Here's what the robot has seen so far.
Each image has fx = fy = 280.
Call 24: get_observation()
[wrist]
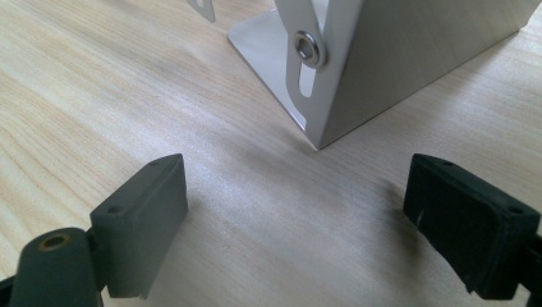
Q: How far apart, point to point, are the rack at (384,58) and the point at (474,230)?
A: roughly 5.2 cm
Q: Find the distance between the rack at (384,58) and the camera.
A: Depth: 8.3 cm.
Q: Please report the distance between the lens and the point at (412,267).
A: Maybe 9.3 cm.
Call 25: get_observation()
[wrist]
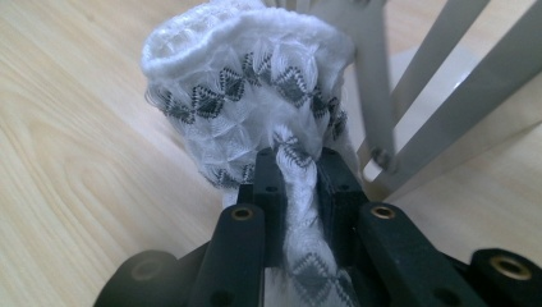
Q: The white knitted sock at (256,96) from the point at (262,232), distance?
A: It's about 4.8 cm.
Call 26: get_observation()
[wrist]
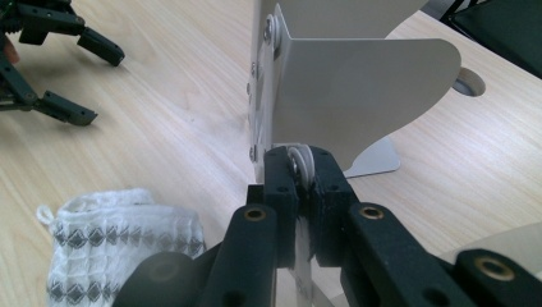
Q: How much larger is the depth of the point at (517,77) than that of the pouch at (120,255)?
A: Estimated 16.7 cm.
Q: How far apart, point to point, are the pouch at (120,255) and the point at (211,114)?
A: Roughly 14.8 cm.
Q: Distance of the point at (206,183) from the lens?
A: 24.1 cm, roughly.
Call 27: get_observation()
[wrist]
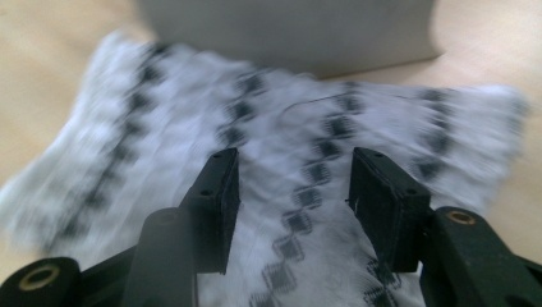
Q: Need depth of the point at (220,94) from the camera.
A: 13.4 cm, roughly.
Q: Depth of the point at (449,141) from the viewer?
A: Approximately 11.1 cm.
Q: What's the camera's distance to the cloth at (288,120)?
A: The camera is 12.5 cm from the cloth at (288,120).
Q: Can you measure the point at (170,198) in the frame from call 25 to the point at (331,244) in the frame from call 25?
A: Close to 9.7 cm.
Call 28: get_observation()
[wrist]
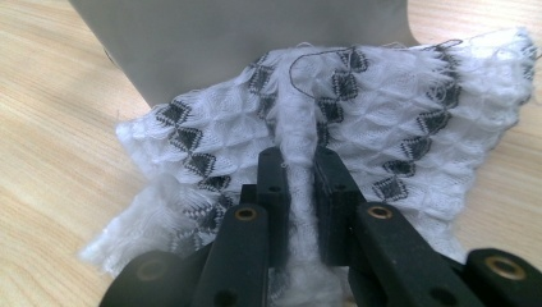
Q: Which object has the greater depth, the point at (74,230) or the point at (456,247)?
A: The point at (74,230) sits farther back.
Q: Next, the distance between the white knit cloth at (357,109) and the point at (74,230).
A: roughly 12.8 cm
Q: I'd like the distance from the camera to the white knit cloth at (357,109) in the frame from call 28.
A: About 9.8 cm.
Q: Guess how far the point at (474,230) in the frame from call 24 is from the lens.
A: The depth is 6.5 cm.
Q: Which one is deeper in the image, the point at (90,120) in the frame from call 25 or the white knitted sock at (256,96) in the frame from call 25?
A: The point at (90,120) in the frame from call 25.
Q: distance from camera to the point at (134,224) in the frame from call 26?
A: Maybe 18.8 cm.
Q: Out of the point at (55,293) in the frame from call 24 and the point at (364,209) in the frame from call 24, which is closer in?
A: It's the point at (55,293) in the frame from call 24.
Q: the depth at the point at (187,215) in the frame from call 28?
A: That's 9.5 cm.
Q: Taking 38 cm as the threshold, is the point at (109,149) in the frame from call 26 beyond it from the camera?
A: no
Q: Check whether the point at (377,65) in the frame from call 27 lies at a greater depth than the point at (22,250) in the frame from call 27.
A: yes
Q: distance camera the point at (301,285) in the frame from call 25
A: It's roughly 7.4 cm from the lens.
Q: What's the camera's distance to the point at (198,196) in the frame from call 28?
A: It's 9.8 cm away.
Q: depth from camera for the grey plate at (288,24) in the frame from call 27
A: Around 13.6 cm.
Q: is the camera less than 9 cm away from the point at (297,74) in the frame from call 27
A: no
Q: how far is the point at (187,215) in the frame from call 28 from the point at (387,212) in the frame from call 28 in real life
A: approx 6.4 cm
